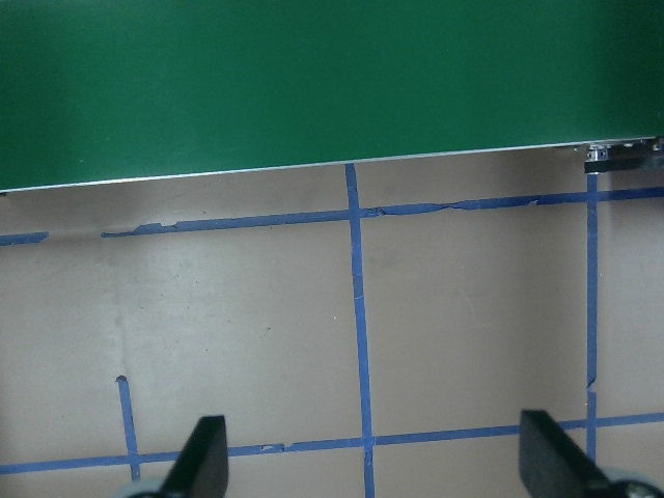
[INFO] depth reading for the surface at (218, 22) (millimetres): 375
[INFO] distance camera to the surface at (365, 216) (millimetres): 469
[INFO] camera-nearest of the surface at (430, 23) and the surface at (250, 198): surface at (430, 23)
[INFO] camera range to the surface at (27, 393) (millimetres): 483
